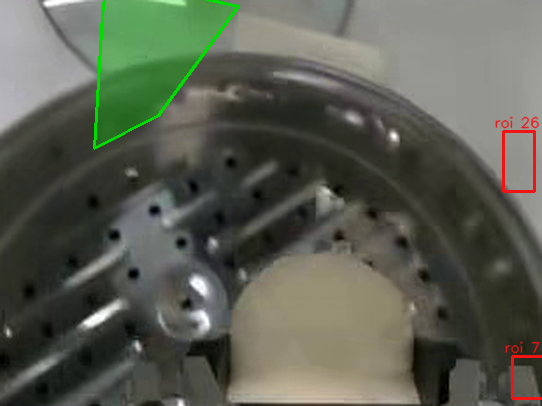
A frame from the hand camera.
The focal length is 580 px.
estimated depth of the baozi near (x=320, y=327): 0.212 meters.
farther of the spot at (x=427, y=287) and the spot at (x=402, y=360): The spot at (x=427, y=287).
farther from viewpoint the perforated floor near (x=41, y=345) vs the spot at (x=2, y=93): The spot at (x=2, y=93).
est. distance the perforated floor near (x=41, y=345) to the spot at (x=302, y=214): 0.153 meters.
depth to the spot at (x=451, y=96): 0.522 meters.
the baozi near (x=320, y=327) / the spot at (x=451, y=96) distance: 0.372 meters.
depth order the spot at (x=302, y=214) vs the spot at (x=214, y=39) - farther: The spot at (x=214, y=39).
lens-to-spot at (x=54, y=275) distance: 0.303 meters.
